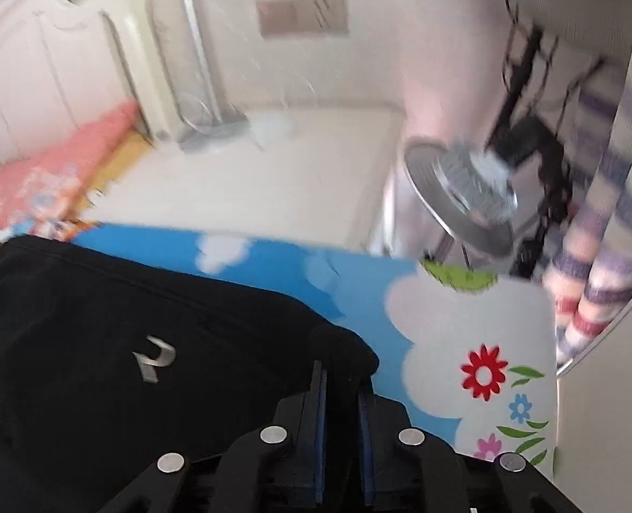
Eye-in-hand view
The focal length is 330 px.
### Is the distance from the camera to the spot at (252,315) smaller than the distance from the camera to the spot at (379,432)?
No

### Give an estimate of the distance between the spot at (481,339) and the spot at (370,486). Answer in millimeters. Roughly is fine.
203 mm

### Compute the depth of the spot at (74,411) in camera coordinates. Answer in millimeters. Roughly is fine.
197 mm

